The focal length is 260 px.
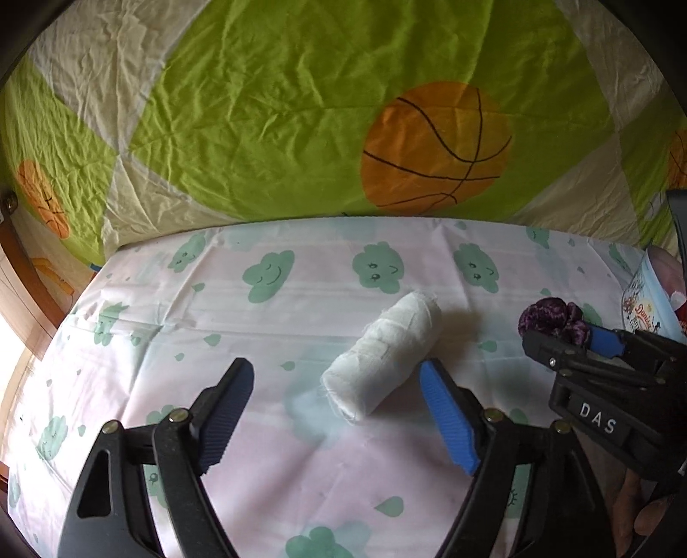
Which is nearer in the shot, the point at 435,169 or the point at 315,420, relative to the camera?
the point at 315,420

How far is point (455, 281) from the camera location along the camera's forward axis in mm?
203

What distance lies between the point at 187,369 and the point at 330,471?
11.7 centimetres

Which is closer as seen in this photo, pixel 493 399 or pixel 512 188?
pixel 493 399

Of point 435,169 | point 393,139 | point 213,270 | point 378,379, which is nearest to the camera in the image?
point 378,379

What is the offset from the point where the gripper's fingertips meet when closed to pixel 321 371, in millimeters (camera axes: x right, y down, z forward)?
(-9, 13, 25)

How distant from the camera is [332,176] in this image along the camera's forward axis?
0.220 meters

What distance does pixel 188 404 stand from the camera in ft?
0.455

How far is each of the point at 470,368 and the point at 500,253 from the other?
0.144m

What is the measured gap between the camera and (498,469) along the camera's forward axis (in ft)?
0.153

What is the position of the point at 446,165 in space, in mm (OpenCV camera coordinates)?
(101, -117, 203)

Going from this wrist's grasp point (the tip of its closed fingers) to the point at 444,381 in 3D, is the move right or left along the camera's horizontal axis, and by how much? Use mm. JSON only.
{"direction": "right", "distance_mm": 43}

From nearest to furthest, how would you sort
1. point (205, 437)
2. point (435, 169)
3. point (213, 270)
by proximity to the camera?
point (205, 437), point (435, 169), point (213, 270)

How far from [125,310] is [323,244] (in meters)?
0.219

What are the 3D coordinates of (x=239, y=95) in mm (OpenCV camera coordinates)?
(-78, -160, 156)

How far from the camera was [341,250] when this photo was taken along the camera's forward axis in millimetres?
242

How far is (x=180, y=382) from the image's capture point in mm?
150

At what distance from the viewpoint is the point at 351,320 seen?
183mm

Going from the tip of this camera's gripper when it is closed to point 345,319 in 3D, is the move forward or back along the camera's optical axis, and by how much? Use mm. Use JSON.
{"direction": "forward", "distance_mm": 53}

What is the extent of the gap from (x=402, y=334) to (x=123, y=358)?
219 mm

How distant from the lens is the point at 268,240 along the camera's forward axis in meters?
0.263

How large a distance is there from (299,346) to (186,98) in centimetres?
22.8

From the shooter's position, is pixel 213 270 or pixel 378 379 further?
pixel 213 270

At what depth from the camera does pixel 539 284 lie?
0.193 meters

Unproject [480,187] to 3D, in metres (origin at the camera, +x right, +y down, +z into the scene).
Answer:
(0.149, -0.109, 0.225)

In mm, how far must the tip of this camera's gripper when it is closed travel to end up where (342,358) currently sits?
4

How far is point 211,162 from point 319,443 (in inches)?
9.53
